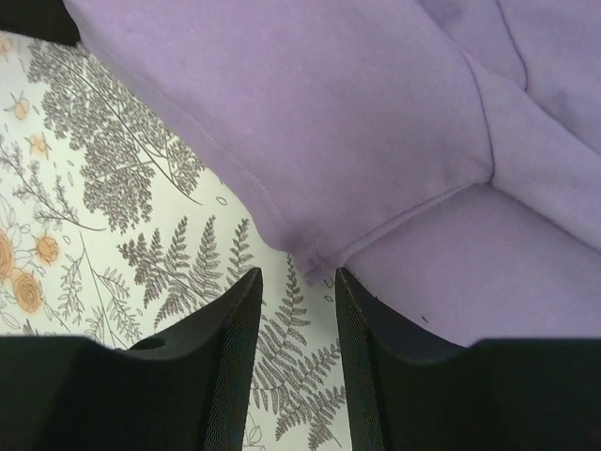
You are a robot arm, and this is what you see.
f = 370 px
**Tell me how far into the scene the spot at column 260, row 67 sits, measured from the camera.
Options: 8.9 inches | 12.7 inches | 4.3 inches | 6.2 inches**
6.2 inches

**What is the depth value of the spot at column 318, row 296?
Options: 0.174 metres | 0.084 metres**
0.174 metres

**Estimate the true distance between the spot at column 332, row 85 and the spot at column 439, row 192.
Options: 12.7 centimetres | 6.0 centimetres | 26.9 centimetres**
6.0 centimetres

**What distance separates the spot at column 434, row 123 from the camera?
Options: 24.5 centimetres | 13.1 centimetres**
13.1 centimetres

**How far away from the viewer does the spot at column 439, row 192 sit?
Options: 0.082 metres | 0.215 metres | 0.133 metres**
0.133 metres

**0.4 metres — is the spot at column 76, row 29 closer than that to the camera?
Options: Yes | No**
Yes

